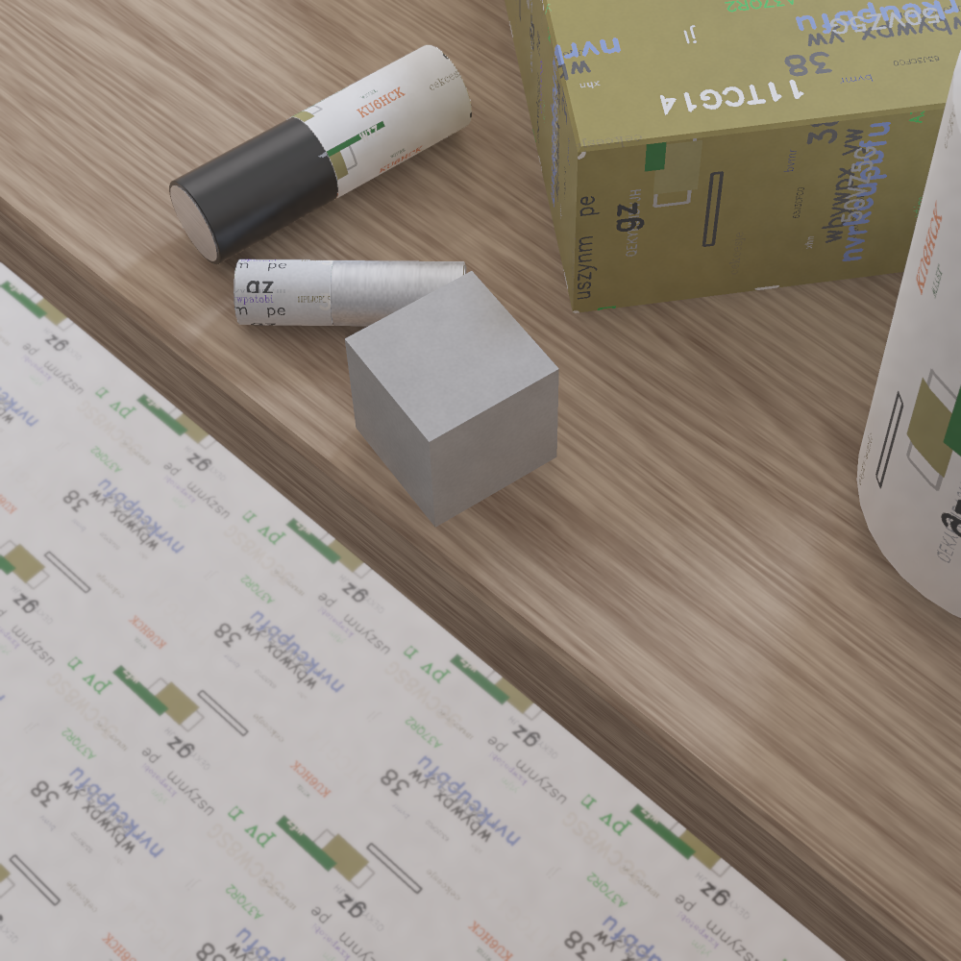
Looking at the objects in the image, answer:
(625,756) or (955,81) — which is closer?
(955,81)

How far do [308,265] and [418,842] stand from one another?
82.0 centimetres

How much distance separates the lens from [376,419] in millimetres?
402

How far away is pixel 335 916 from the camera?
117.4 cm

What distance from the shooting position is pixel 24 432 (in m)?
1.377

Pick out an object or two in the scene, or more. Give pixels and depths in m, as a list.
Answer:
- battery (332, 289): 0.422 m

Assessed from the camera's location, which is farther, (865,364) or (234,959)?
(234,959)

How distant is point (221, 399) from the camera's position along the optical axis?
43.1 centimetres

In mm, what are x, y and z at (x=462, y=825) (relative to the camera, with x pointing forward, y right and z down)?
(1205, -11, 212)

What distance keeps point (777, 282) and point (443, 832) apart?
0.816m

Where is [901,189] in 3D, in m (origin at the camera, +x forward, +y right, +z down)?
(0.414, 0.089, -0.062)

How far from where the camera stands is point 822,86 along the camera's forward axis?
0.398 meters

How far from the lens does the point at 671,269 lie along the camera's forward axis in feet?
1.396

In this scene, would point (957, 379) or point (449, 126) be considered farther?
point (449, 126)

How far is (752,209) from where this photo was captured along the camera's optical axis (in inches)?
16.25

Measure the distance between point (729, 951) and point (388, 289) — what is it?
81.9cm

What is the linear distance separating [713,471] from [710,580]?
2.7cm

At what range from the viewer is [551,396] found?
0.393 meters
